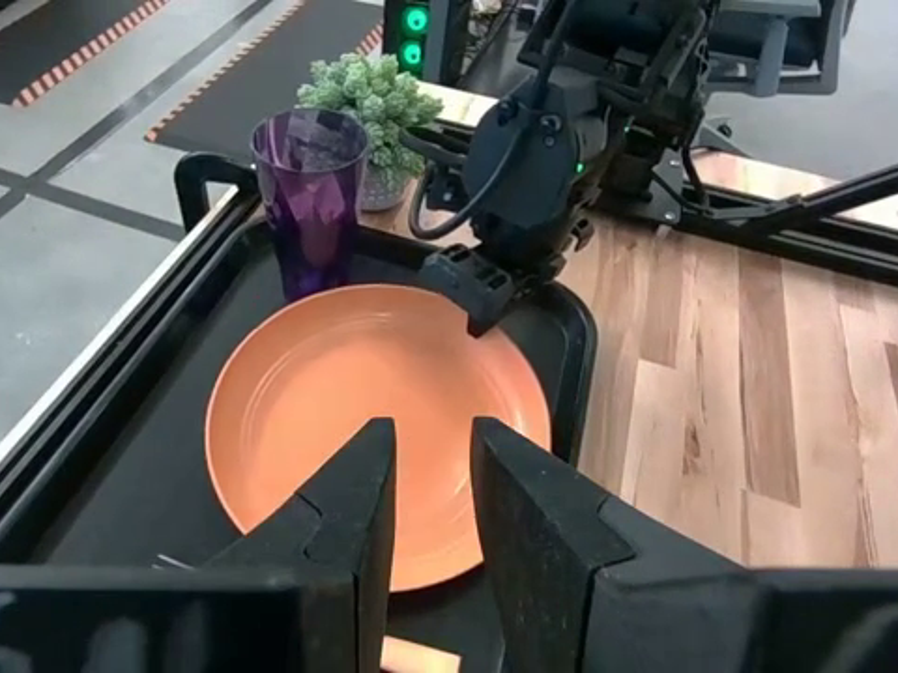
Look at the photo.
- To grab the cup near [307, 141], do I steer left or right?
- Left
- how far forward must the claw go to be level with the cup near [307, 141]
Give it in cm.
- About 43.2 cm
